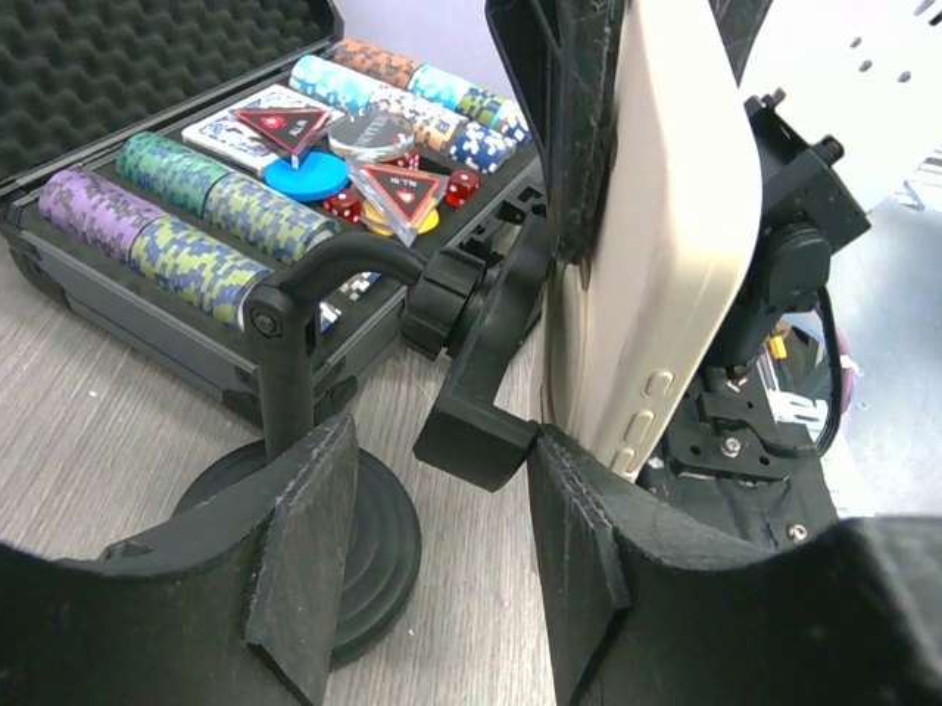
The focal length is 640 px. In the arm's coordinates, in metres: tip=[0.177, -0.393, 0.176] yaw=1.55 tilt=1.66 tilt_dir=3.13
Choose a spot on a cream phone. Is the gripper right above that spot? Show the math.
Cream phone: at (636, 309)
Going straight down, the gripper lands at: (438, 432)
Offset right in the image ≈ 0.023 m
Offset up in the image ≈ -0.024 m, after correcting for the viewing angle (in raw pixels, the point is above the landing spot)
Image right, in the arm's axes = (cos(yaw), sin(yaw)) = (cos(1.55), sin(1.55)) = (0.021, 1.000)
Image up, in the arm's axes = (-sin(yaw), cos(yaw)) = (-1.000, 0.021)
Move = offset right * image right + offset up * image up = 0.023 * (0.021, 1.000) + (-0.024) * (-1.000, 0.021) = (0.024, 0.022) m
New position = tip + move = (0.177, -0.393) + (0.024, 0.022) = (0.201, -0.371) m
Distance to move = sqrt(0.024^2 + 0.022^2) = 0.033 m
Lined up (within 0.02 m)? 0.033 >= 0.02, so no
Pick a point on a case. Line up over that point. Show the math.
Case: at (8, 88)
Going straight down, the gripper lands at: (438, 432)
Offset right in the image ≈ -0.250 m
Offset up in the image ≈ 0.281 m
Image right, in the arm's axes = (cos(yaw), sin(yaw)) = (cos(1.55), sin(1.55)) = (0.021, 1.000)
Image up, in the arm's axes = (-sin(yaw), cos(yaw)) = (-1.000, 0.021)
Move = offset right * image right + offset up * image up = -0.250 * (0.021, 1.000) + 0.281 * (-1.000, 0.021) = (-0.286, -0.244) m
New position = tip + move = (0.177, -0.393) + (-0.286, -0.244) = (-0.109, -0.637) m
Distance to move = sqrt((-0.286)^2 + (-0.244)^2) = 0.376 m
Lined up already (within 0.02 m)? 0.376 >= 0.02, so no
